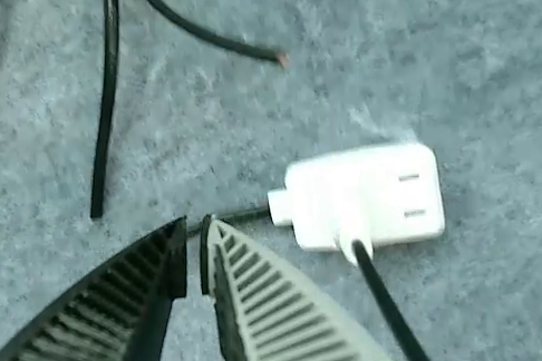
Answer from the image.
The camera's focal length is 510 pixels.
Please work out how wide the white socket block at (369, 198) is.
3.1 cm
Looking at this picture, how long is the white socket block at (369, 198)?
5.4 cm
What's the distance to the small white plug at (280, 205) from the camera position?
17.6 cm
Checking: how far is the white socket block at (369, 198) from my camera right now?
16.3 cm
